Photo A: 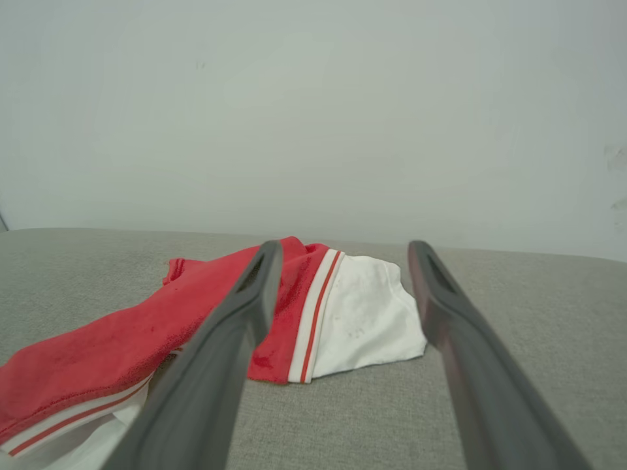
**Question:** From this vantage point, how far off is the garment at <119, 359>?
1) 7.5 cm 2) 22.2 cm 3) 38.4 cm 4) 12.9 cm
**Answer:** 2)

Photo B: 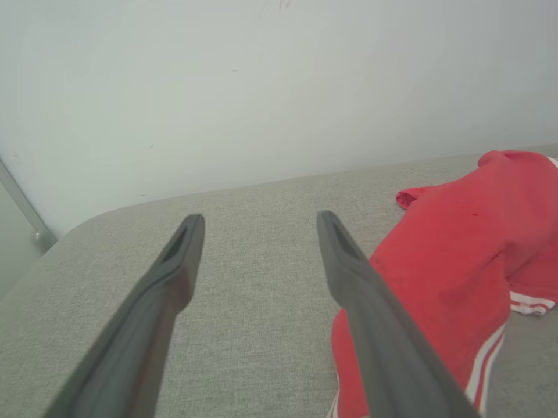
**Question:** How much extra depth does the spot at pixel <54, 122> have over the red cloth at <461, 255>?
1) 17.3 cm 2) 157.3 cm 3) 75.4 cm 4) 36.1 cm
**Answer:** 4)

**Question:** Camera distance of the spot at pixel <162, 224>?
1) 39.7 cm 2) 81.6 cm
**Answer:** 1)

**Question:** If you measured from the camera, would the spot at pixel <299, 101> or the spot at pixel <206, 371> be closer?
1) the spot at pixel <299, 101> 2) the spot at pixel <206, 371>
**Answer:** 2)

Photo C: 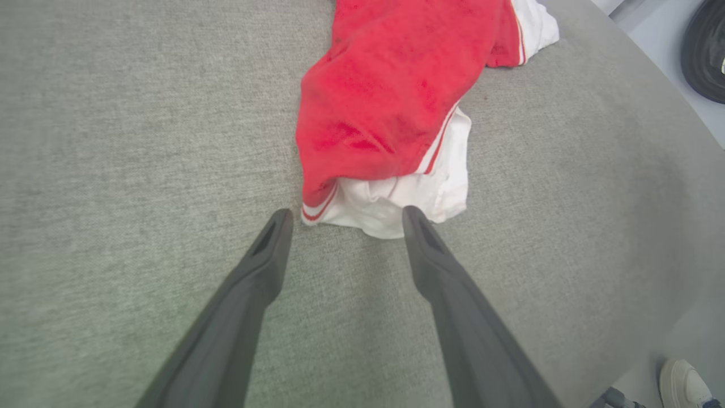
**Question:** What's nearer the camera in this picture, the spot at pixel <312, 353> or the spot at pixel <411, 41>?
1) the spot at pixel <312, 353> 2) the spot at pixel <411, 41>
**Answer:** 1)

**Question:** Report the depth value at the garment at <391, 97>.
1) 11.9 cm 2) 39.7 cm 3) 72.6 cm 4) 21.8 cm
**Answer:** 1)

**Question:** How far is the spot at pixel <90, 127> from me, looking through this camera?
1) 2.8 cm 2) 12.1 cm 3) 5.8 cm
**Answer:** 2)

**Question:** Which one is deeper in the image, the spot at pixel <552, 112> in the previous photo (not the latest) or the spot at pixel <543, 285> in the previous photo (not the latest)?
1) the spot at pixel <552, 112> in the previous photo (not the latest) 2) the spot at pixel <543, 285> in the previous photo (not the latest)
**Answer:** 1)

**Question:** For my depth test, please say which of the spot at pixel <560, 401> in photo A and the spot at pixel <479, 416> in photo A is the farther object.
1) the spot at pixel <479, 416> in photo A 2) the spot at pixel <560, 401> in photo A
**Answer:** 2)

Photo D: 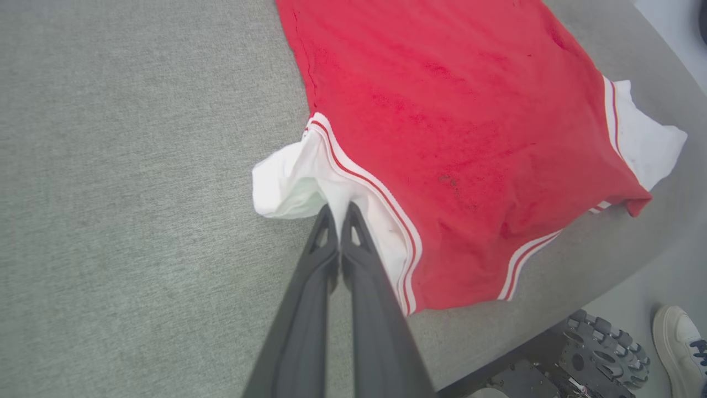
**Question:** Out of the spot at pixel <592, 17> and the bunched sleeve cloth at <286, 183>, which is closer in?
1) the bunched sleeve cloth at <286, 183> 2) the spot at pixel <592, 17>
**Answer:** 1)

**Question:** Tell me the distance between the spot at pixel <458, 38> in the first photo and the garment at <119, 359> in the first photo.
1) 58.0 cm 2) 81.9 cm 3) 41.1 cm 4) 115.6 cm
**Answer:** 1)

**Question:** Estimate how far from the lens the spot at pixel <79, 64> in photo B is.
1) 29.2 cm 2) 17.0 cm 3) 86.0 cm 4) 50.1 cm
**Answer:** 4)

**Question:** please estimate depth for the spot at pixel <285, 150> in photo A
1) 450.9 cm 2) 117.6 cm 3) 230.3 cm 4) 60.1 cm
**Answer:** 4)

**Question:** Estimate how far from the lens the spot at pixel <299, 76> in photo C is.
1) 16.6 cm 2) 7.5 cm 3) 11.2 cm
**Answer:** 1)

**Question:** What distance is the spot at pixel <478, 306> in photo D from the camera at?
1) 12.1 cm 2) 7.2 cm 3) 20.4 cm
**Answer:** 3)

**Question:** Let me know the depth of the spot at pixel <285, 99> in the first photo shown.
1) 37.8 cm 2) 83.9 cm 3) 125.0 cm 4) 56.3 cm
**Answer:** 4)

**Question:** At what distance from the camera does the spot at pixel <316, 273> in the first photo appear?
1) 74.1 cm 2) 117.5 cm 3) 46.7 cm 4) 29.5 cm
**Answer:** 4)

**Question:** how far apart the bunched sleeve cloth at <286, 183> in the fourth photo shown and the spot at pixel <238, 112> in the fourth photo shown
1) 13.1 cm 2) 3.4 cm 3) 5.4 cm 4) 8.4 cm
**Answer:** 4)

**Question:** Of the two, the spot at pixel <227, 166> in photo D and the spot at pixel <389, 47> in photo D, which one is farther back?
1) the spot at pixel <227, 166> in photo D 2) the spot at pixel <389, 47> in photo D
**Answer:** 2)

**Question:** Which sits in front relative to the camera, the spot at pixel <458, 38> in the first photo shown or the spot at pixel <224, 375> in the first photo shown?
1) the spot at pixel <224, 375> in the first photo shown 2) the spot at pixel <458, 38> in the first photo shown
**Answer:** 1)

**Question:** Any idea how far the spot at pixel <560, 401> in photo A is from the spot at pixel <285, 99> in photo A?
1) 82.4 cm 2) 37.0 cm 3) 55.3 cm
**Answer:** 3)

